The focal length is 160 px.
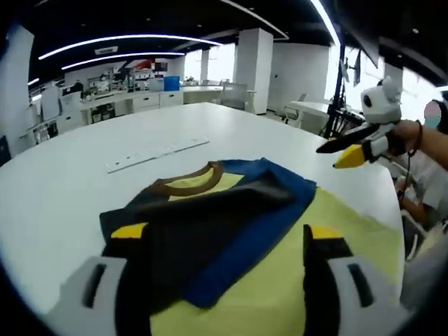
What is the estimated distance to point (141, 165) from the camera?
324 mm

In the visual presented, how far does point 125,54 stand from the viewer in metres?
3.886

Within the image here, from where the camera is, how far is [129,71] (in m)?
4.120

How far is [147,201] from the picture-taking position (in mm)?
228

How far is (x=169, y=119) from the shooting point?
65.9 centimetres

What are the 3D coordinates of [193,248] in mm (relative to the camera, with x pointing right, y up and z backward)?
(-36, -94, -165)

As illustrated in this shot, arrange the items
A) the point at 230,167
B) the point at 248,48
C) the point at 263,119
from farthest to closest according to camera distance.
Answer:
the point at 248,48, the point at 263,119, the point at 230,167

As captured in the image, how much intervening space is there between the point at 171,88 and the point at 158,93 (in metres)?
0.299

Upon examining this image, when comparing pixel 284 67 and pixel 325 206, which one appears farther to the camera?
pixel 284 67

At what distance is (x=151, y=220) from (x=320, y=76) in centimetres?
488.3

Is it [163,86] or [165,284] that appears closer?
[165,284]

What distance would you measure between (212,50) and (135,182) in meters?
6.339

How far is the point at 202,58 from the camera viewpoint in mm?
5148

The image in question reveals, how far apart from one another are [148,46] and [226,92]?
477.6 cm

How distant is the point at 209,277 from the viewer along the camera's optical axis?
136mm

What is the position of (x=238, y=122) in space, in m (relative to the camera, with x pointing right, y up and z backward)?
(0.060, 0.190, -0.645)

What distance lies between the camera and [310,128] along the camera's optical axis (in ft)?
7.520
